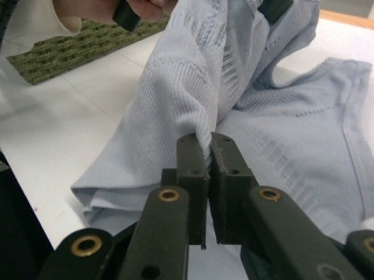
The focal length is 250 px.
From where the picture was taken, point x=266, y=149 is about 21.3 centimetres away.
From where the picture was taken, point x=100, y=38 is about 36.9 centimetres away.
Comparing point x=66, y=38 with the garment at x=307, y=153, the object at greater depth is point x=66, y=38.
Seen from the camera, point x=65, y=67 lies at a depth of 35.3 centimetres.
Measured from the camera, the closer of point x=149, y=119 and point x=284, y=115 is point x=149, y=119.
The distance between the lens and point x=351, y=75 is 27.3 centimetres.
